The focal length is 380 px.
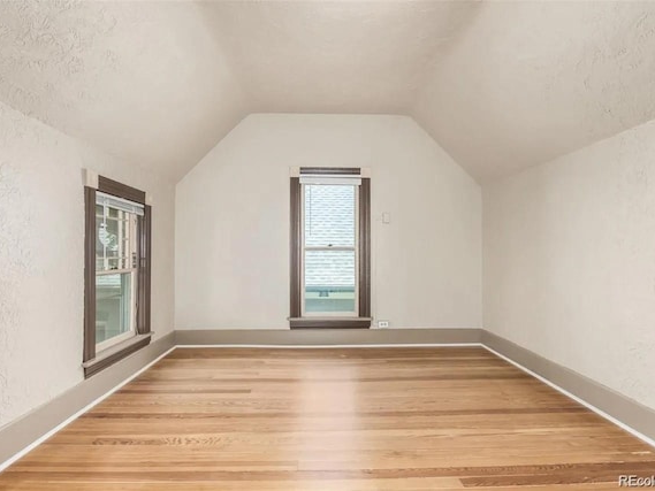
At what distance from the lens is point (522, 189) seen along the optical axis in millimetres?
3778

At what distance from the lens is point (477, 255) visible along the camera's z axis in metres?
4.63

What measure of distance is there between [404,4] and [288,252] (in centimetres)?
282

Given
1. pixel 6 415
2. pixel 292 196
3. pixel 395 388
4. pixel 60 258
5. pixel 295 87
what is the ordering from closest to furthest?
pixel 6 415 < pixel 60 258 < pixel 395 388 < pixel 295 87 < pixel 292 196

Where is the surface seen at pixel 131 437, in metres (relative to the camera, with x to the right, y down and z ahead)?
(-1.20, 1.18, 2.29)

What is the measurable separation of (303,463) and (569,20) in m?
2.77

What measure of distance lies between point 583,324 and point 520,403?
78 centimetres

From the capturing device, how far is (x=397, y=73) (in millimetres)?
3383

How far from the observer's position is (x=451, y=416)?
102 inches

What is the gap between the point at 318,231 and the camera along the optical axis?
4.60 meters

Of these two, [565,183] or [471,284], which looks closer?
[565,183]

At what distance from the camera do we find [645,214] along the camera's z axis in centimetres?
237

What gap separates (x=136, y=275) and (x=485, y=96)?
3559 millimetres

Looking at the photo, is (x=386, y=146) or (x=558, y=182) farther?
(x=386, y=146)

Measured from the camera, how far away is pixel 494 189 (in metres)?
4.35

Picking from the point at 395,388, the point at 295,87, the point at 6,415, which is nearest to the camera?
the point at 6,415

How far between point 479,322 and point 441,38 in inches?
127

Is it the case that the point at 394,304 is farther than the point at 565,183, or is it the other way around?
the point at 394,304

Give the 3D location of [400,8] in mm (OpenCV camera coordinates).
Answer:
(472, -1550, 2457)

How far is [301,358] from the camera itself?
3.99 m

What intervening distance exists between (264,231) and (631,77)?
11.5ft

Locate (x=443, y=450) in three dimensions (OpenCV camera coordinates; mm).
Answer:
(665, 1175, 2158)

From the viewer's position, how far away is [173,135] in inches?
137
